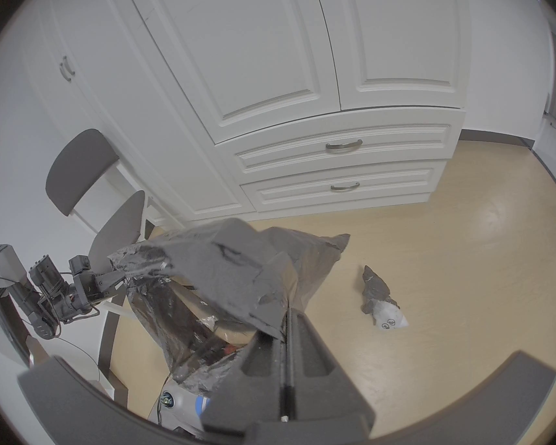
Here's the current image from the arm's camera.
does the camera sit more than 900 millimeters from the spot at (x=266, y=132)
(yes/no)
No.
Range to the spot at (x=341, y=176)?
57.1 centimeters.
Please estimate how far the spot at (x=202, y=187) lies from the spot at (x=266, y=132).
38.7 centimeters.
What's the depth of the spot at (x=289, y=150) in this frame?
49.8 centimeters.
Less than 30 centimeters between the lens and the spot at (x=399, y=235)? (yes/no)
No.
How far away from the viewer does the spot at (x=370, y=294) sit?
42.4 centimeters.
